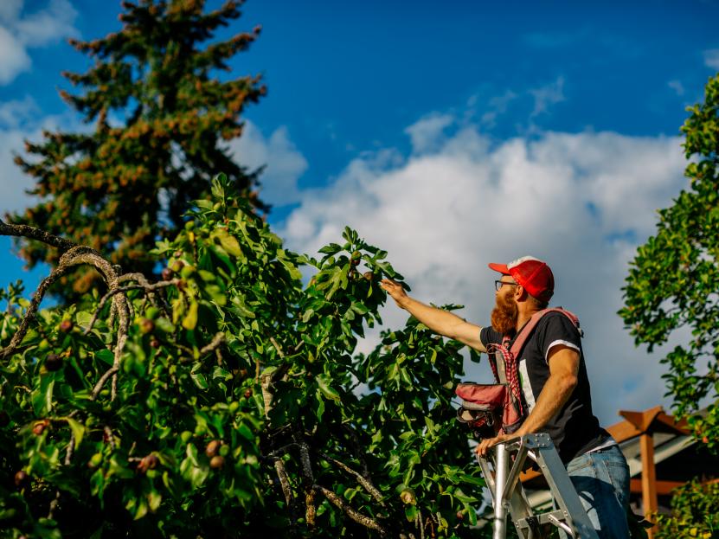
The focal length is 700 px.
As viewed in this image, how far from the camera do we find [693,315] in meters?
7.94

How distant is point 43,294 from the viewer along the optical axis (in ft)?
10.4

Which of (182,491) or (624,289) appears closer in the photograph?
(182,491)

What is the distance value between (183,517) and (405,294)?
196cm

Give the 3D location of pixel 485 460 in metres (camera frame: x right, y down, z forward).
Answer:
(0.60, 0.91, 3.37)

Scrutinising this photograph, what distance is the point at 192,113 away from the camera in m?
19.6

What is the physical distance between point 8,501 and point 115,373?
0.55m

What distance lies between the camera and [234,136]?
2045 cm

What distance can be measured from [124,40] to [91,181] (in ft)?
21.6

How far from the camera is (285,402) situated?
358 centimetres

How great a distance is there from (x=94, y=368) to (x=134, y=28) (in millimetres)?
22355

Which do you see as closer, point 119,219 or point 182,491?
point 182,491

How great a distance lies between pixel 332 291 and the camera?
151 inches

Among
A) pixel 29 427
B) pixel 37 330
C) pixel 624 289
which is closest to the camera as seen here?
pixel 29 427

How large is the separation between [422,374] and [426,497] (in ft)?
2.18

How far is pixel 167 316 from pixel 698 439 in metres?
6.64

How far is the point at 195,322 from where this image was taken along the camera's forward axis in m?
2.23

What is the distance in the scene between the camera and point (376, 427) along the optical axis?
432cm

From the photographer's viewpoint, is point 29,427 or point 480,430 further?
point 480,430

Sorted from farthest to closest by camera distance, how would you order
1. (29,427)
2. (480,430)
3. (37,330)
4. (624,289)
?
(624,289), (480,430), (37,330), (29,427)

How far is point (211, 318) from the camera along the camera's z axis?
236 cm

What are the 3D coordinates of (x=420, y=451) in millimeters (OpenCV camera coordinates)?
(328, 970, 3762)

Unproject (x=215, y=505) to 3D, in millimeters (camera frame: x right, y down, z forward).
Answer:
(-578, 945, 2818)
